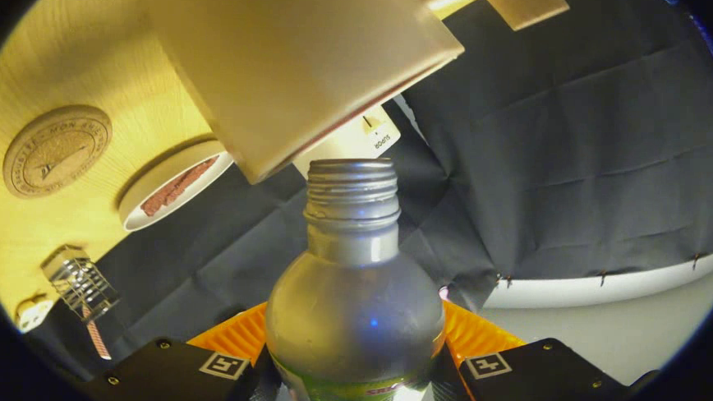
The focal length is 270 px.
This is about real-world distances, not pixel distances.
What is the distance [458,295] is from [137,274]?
4.162 ft

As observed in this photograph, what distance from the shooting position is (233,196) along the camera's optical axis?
2.017 feet

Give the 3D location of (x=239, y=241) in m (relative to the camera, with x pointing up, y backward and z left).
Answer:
(-0.120, -0.619, 0.290)

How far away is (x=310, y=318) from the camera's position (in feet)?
0.243

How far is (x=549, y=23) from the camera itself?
1.436ft

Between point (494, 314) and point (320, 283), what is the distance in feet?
9.274

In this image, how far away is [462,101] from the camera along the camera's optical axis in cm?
82.8

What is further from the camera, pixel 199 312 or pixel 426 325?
pixel 199 312

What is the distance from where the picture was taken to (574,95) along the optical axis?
566 millimetres

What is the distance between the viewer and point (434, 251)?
1046 mm

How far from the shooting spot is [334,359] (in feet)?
0.226

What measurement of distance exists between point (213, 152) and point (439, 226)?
3.155 feet

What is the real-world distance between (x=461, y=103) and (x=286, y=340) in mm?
960

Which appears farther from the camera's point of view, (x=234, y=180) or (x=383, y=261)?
(x=234, y=180)

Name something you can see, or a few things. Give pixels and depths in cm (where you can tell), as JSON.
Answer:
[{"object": "cup", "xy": [286, 34]}, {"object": "counter", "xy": [71, 47]}, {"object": "bottle", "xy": [354, 326], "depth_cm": 7.0}]

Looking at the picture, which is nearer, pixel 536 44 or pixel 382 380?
pixel 382 380

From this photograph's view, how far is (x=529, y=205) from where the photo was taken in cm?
96.8

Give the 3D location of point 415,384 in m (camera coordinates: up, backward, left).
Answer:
(-0.079, -0.075, -0.021)
